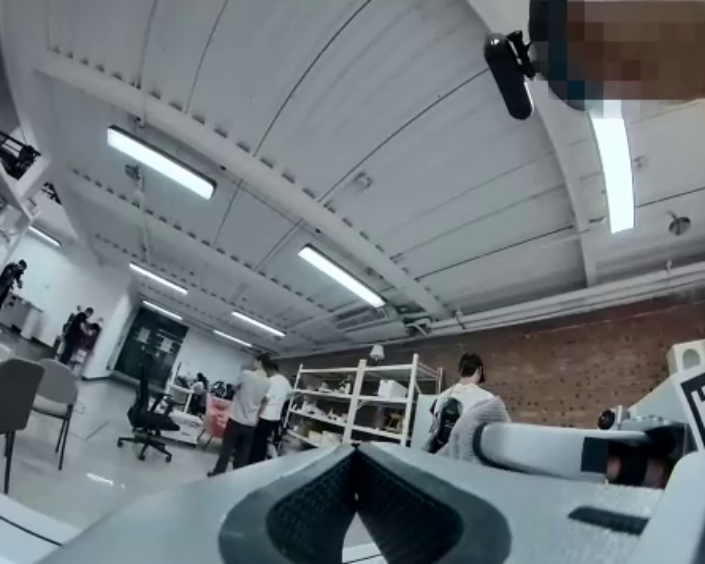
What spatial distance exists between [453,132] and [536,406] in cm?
275.7

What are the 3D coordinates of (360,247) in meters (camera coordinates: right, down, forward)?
(0.087, -0.377, 2.666)

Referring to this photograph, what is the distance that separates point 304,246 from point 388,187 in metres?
1.001

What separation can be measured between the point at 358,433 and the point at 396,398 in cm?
103.9

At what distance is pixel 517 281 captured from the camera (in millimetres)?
2626

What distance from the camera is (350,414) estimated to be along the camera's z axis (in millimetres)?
3108

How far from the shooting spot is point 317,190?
2323 mm

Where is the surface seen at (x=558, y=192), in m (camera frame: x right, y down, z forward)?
(1.689, -0.816, 1.632)

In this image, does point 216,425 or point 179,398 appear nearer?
point 216,425

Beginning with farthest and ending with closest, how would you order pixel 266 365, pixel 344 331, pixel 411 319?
pixel 344 331
pixel 411 319
pixel 266 365

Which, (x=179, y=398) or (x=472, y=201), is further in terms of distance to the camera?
(x=179, y=398)

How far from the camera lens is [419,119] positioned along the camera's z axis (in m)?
1.576

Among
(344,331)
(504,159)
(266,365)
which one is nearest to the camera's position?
(504,159)

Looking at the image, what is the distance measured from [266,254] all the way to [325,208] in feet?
4.673

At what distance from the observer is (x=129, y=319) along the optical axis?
4.239 meters

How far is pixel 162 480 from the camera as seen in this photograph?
4.591ft

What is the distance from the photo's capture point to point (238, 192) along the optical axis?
8.269 feet

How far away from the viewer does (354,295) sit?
152.98 inches

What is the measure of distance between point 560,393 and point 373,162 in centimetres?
294.0

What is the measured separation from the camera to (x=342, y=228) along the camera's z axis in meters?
2.554

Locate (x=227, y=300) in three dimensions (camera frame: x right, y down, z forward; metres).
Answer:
(-2.932, 0.357, 5.253)

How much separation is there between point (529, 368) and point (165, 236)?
17.896ft
